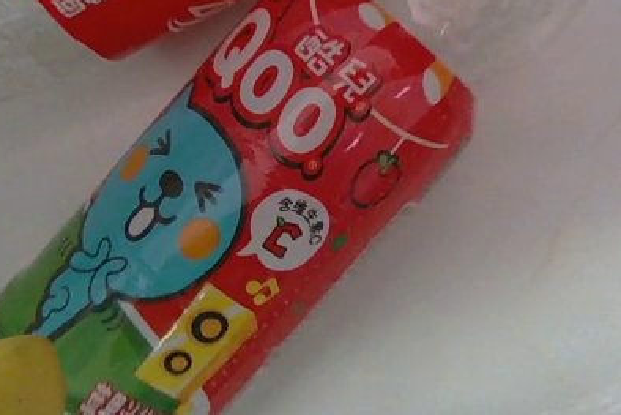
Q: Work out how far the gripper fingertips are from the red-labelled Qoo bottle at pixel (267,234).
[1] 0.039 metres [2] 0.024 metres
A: 1
